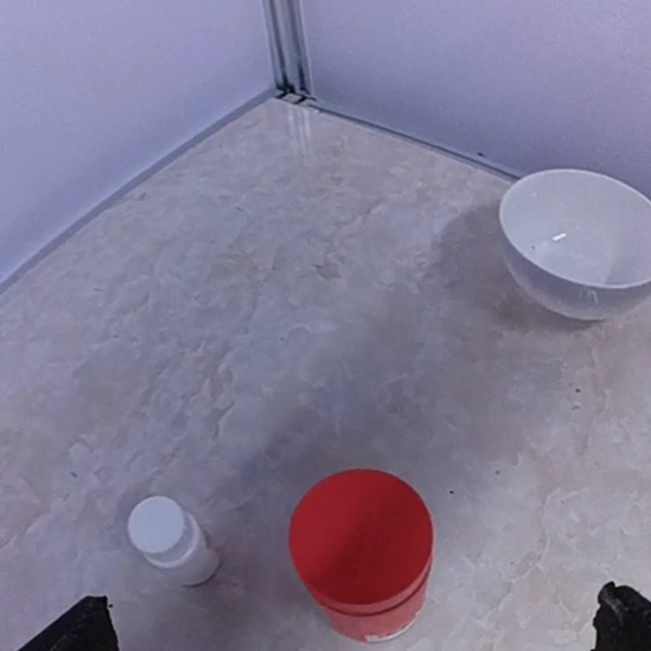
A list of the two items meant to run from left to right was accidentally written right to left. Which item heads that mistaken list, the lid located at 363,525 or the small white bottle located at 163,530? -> the lid
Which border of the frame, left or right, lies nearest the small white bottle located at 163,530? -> left
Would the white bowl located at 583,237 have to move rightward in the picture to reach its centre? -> no
